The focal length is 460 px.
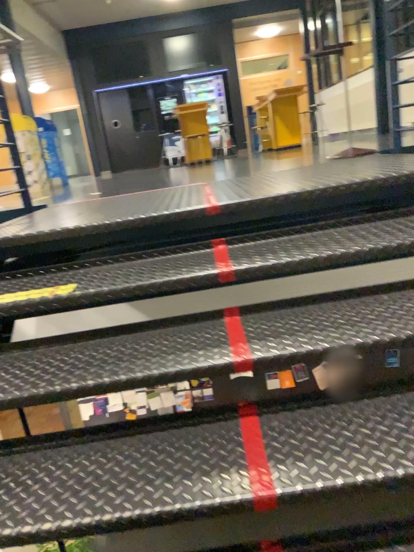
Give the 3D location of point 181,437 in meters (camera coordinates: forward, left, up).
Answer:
(1.21, 0.07, -0.44)

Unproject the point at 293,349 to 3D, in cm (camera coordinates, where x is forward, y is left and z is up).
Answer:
(123, -23, -21)

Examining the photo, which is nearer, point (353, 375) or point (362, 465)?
point (362, 465)

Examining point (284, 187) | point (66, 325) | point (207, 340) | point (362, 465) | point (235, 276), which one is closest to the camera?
point (362, 465)

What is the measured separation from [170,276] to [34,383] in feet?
1.69

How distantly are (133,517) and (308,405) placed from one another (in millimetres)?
533

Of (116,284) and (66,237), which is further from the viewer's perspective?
(66,237)

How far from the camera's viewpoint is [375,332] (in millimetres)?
1265

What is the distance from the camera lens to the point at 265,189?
6.49 feet

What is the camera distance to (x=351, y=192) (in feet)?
5.83

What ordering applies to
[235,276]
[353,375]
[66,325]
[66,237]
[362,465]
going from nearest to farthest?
1. [362,465]
2. [353,375]
3. [235,276]
4. [66,237]
5. [66,325]

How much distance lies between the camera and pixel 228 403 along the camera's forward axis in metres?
1.27

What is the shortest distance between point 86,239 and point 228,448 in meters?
1.01

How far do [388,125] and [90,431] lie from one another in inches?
98.1

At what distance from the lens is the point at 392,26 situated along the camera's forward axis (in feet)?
8.75

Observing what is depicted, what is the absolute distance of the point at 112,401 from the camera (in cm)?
125

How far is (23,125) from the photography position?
110 inches

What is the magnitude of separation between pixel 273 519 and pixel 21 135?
258cm

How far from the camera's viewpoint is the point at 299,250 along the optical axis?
5.07 feet

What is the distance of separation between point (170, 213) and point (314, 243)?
54 centimetres

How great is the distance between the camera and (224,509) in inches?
38.5

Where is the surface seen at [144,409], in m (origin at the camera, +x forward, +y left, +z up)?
(1.26, 0.17, -0.38)

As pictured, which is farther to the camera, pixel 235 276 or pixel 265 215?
pixel 265 215
